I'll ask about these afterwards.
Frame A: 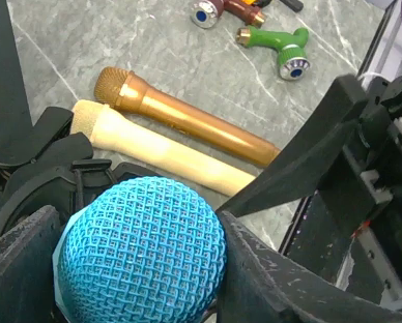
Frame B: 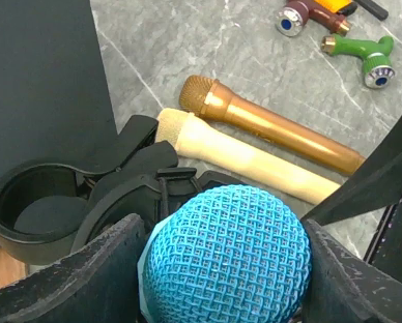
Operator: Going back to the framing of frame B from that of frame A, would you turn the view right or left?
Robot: left
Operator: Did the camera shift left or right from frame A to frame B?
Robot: left
